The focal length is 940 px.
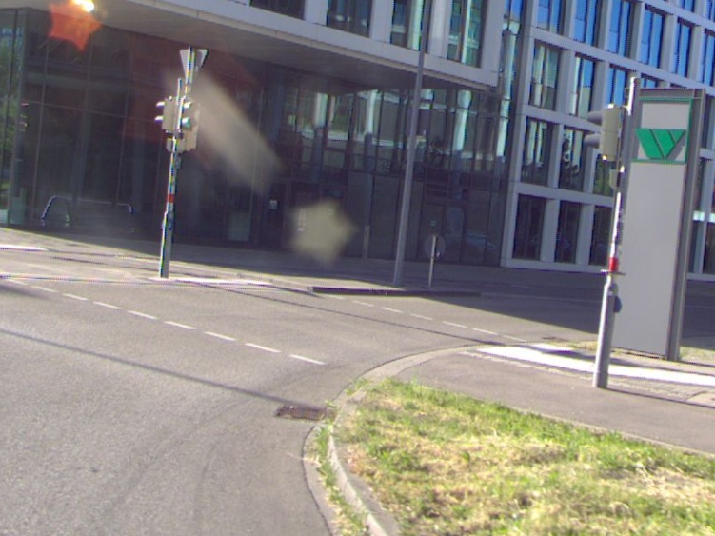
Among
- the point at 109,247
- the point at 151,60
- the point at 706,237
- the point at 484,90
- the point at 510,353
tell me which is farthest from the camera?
the point at 706,237

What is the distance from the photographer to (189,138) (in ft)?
56.8

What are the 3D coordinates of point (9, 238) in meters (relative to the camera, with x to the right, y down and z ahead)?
(-9.28, -0.78, 26.06)

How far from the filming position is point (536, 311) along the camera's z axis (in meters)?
21.2

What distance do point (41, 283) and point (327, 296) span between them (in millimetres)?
5572

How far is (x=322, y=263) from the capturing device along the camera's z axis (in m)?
32.7

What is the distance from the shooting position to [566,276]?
42322mm

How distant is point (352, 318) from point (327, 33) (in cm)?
1614

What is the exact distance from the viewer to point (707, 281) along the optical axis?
52760 millimetres

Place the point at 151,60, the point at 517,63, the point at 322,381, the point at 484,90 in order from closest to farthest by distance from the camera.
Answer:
the point at 322,381 → the point at 151,60 → the point at 484,90 → the point at 517,63

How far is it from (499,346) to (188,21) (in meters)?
16.8

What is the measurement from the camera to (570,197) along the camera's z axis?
146 ft

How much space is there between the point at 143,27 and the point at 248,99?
5255mm

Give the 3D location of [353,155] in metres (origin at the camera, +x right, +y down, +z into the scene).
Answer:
(-0.11, -4.24, 36.73)

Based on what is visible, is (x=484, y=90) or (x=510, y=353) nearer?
(x=510, y=353)

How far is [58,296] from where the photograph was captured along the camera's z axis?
43.5ft

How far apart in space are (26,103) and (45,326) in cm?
2004

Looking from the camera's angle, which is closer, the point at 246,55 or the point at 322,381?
the point at 322,381

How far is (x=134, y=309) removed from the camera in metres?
12.9

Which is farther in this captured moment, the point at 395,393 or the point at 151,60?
the point at 151,60

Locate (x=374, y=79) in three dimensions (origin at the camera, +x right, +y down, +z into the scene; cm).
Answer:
(68, -669, 3441)

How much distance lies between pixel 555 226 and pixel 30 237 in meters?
25.1

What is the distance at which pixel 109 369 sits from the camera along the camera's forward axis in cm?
863
